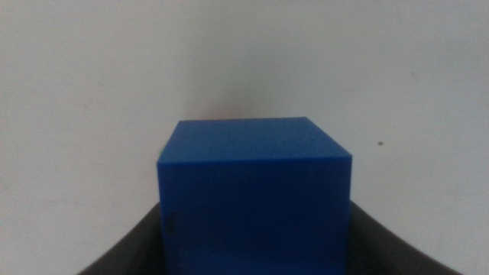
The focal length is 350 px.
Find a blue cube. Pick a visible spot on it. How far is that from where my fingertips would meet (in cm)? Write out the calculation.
Where the fingertips would meet: pixel (259, 222), depth ≈ 11.9 cm
Blue cube: pixel (254, 173), depth ≈ 10.1 cm
Ahead = object depth − fingertip depth = 10.1 − 11.9 = -1.8 cm
Right of the fingertips ≈ -0.2 cm
Down from the fingertips ≈ -1.9 cm
Distance = √(ahead² + right² + down²) = √((-1.8)² + (-0.2)² + (-1.9)²) = 2.6 cm
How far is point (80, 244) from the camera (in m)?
0.268
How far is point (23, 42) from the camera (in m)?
0.252
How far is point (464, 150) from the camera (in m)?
0.290
